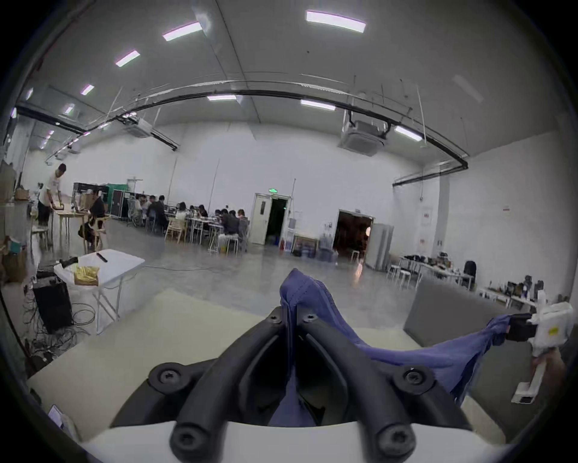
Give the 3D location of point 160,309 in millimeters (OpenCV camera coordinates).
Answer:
(-837, 506, 836)

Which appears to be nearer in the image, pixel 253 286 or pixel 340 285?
pixel 253 286

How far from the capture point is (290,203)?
22.590 ft

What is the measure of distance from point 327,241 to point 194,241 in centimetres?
482.7

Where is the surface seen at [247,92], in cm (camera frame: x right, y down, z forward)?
(-88.9, -292.1, 276.5)

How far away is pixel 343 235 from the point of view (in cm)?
735.0

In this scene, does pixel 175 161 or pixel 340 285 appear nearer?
pixel 340 285

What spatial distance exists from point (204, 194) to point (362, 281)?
7.026 m

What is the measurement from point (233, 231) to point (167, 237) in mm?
2340

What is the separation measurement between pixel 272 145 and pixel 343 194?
3692 mm

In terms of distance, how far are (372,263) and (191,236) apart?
6580 millimetres

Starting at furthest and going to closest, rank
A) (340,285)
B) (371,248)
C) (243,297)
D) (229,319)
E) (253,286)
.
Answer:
(371,248) → (340,285) → (253,286) → (243,297) → (229,319)

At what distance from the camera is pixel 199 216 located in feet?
16.484

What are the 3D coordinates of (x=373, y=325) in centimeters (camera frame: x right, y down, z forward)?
(121.0, 135.6, 204.6)

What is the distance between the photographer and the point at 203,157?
6.797 m

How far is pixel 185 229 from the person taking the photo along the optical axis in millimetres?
4706

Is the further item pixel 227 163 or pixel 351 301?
pixel 227 163

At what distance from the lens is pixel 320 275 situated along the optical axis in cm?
434.8

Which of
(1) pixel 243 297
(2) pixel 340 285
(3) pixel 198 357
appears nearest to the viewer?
(3) pixel 198 357

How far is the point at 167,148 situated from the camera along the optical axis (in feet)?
22.115

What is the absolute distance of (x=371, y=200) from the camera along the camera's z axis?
684.0 cm

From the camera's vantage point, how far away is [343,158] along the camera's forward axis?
6742 millimetres

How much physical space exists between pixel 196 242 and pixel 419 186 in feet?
32.594
